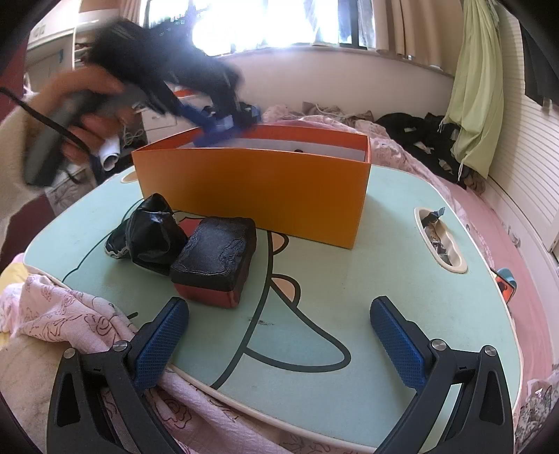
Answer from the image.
The z-distance from the camera to pixel (419, 221) is 18.7 cm.
The depth at pixel (422, 277) is 13.1 cm.
The direct distance between pixel (142, 109) and pixel (103, 309) works out to 176.8 cm.
Comparing how far pixel (179, 230) and pixel (142, 109) are from the camera, the nearer is pixel (179, 230).
The distance between the lens and pixel (299, 193) is 13.9 cm.
The estimated depth of pixel (113, 163) from the camera is 126.2 cm.
